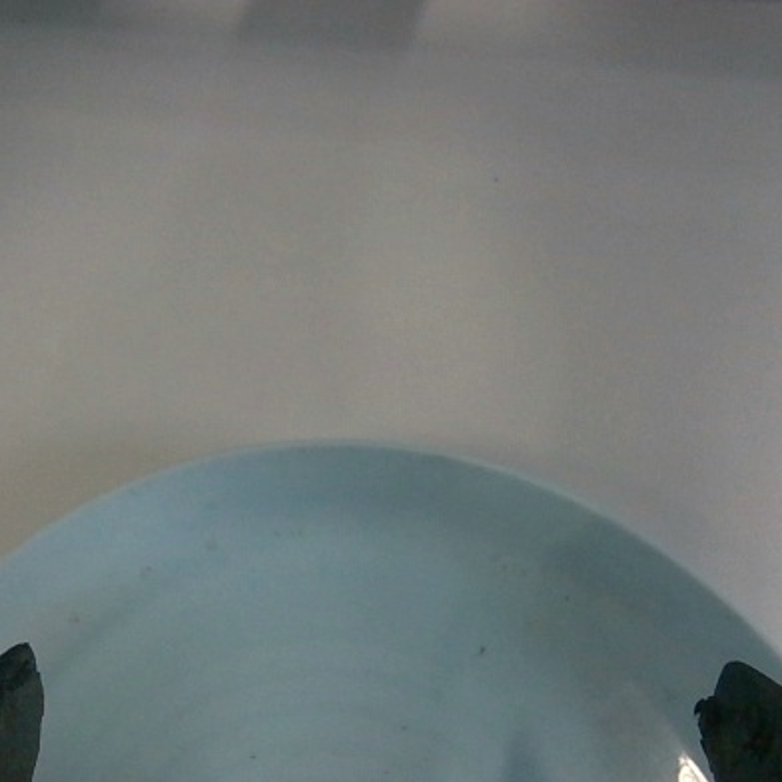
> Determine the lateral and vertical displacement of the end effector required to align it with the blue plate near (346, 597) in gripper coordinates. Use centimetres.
left: 0.1 and down: 2.8
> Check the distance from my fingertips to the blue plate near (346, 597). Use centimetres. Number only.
5.9
